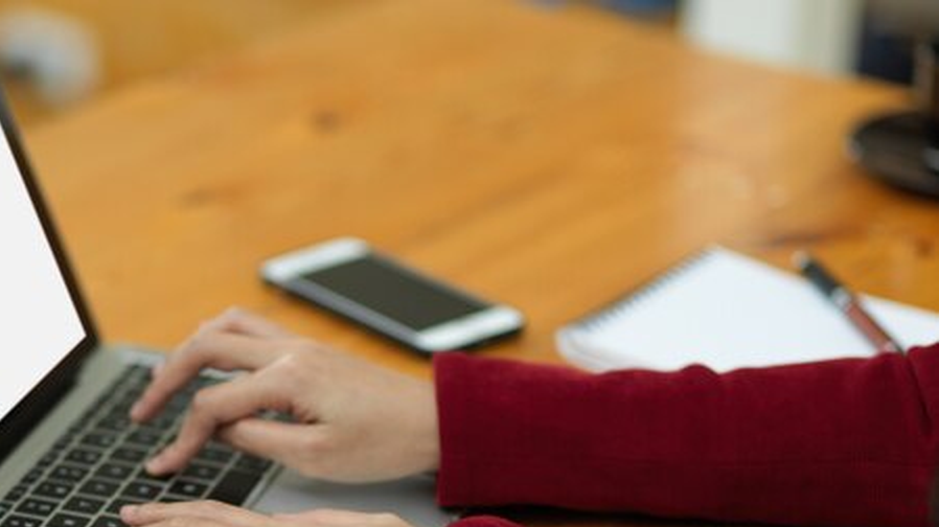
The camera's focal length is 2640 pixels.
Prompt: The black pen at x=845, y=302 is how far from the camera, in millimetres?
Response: About 1374 millimetres.

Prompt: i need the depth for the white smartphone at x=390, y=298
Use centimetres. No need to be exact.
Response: Depth: 140 centimetres.

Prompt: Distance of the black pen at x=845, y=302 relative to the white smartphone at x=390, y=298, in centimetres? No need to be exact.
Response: ~24 centimetres

